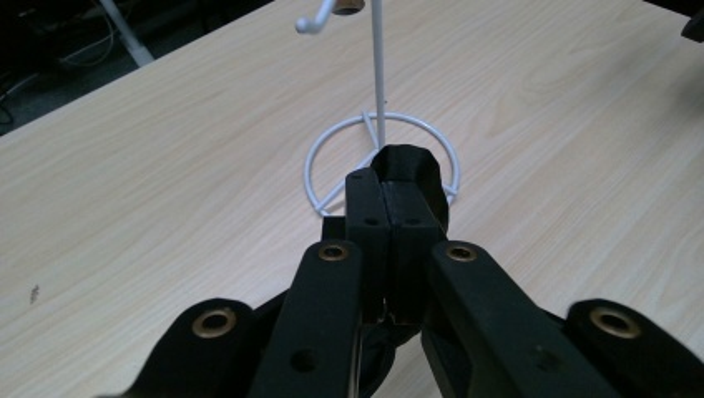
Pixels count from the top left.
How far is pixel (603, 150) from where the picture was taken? About 32.2 cm.
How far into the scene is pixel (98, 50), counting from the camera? About 160.5 cm.
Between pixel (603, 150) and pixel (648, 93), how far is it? About 9.6 cm.
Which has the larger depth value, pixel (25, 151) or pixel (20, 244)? Pixel (25, 151).
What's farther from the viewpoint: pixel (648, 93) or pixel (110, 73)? Pixel (110, 73).
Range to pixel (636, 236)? About 27.6 cm.
